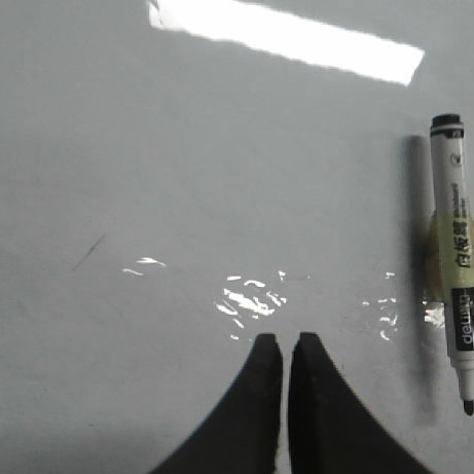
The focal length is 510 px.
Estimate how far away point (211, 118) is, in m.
0.214
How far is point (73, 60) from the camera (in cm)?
19.5
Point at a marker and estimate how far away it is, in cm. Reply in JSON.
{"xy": [457, 226], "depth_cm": 22.7}
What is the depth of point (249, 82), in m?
0.221
